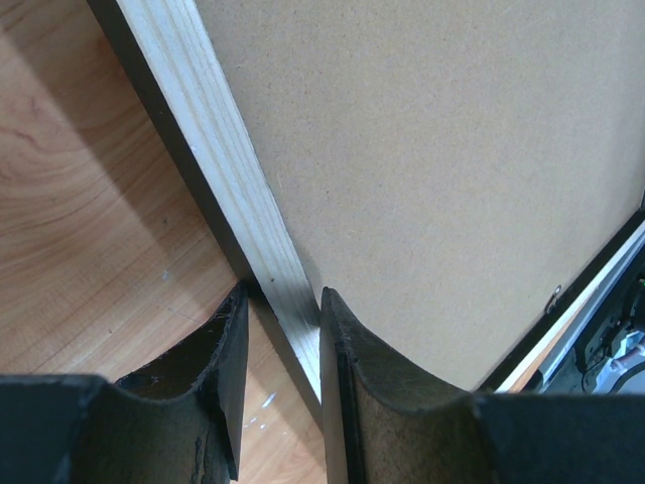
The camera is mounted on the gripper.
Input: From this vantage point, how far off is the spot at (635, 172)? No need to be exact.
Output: 13 inches
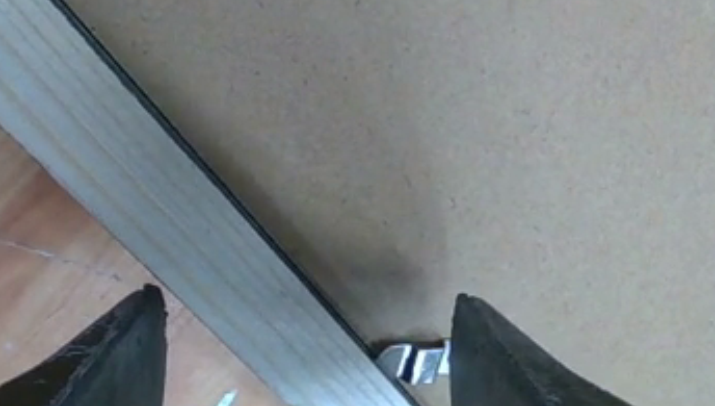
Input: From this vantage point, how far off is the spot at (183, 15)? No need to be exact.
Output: 5 inches
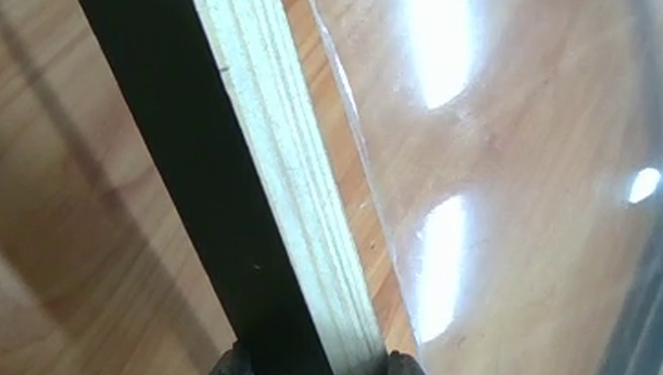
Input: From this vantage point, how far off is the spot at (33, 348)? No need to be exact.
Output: 5 inches
